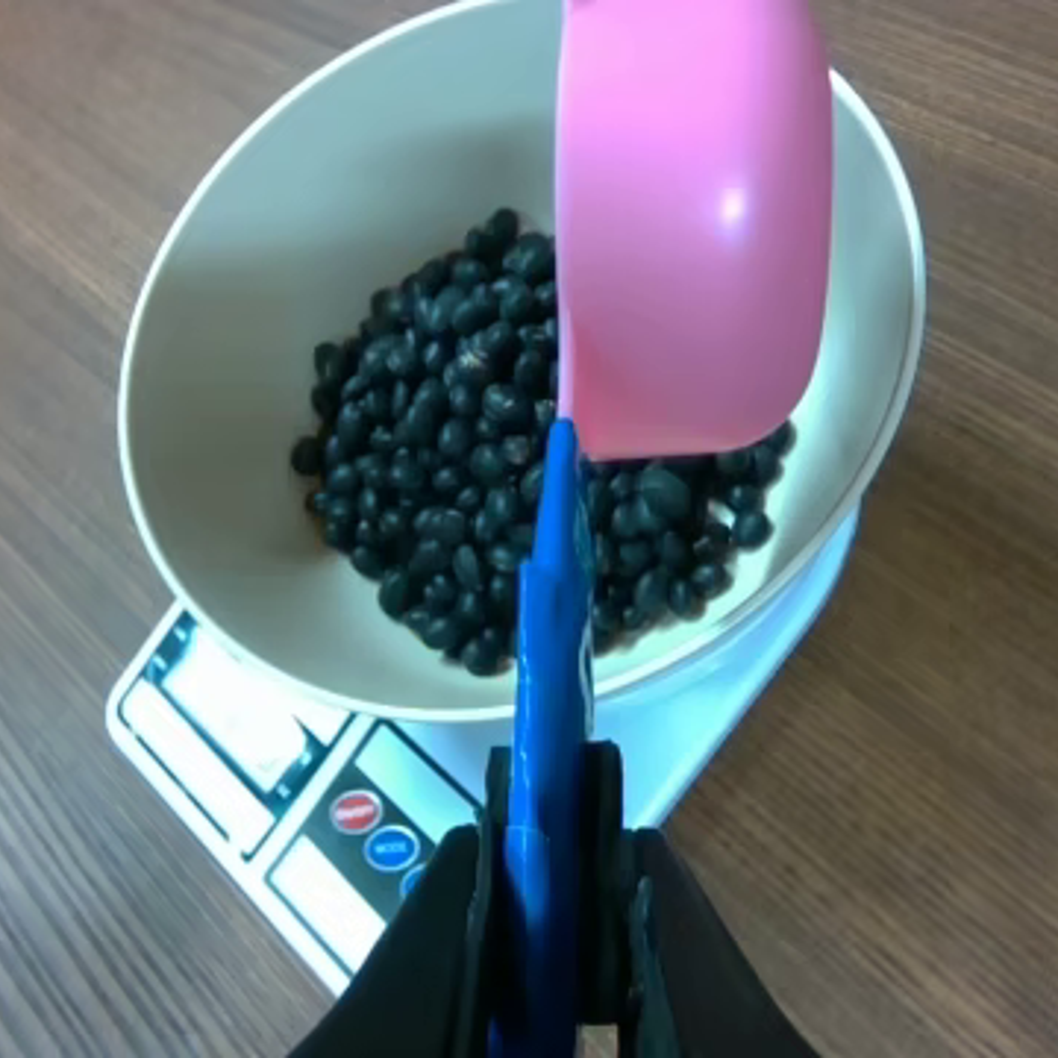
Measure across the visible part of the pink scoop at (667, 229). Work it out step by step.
Physical size ≈ 3.5 cm
Edges: (556, 229), (830, 229)
Size in the image = 830 - 556 = 274 px
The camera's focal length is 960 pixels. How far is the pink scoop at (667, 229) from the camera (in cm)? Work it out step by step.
Distance from the camera = focal length * physical size / size in the image = 960 * 3.5 / 274 = 12.3 cm
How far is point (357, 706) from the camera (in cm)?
16.8
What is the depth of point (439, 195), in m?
0.253
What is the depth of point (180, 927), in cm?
27.3
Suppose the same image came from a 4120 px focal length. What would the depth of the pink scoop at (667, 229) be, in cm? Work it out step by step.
Distance from the camera = focal length * physical size / size in the image = 4120 * 3.5 / 274 = 52.6 cm
